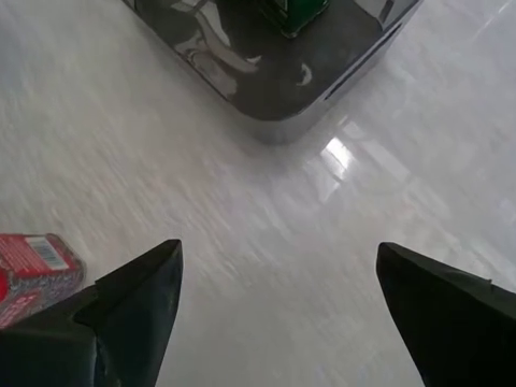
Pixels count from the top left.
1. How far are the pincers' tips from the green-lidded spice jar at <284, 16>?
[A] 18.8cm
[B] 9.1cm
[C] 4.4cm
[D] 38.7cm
[A]
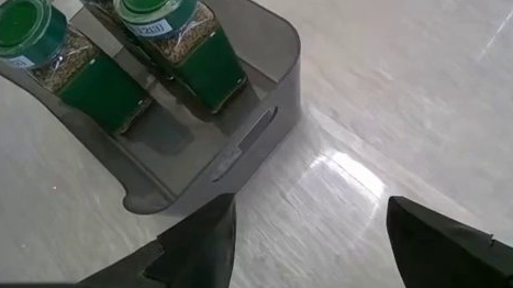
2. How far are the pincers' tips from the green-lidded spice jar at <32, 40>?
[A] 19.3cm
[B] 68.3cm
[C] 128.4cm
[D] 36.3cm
[A]
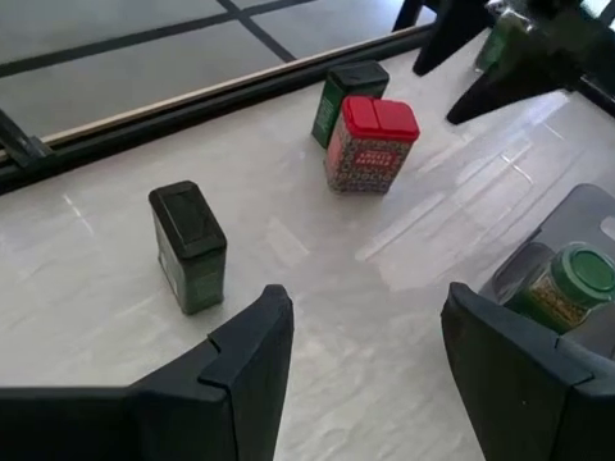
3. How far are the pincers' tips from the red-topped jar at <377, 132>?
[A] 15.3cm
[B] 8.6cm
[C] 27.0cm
[C]
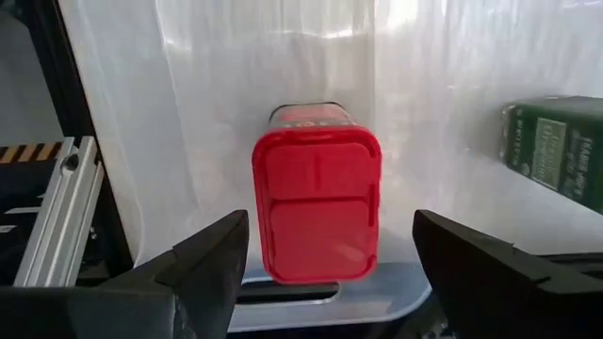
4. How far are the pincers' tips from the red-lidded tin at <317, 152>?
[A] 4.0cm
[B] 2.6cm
[B]
